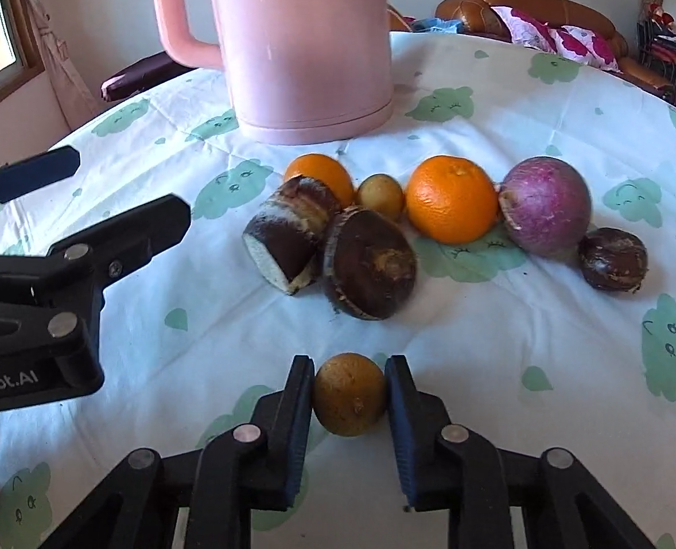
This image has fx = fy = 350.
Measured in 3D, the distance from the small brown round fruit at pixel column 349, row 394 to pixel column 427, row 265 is 8.1 cm.
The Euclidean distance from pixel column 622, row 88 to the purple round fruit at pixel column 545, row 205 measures 20.6 cm.
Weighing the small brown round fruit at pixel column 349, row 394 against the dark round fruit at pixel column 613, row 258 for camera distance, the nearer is the small brown round fruit.
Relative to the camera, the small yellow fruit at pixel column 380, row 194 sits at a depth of 16.8 cm.
